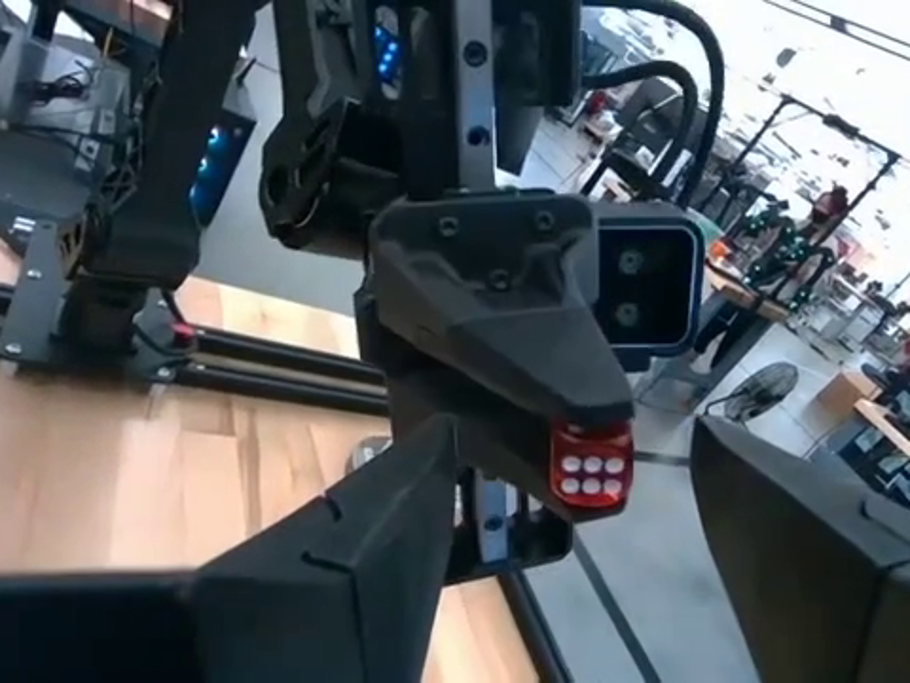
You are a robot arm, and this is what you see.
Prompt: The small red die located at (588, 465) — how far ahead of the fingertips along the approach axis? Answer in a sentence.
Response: The approach depth from the fingertips to the small red die located at (588, 465) is about 0.006 meters.

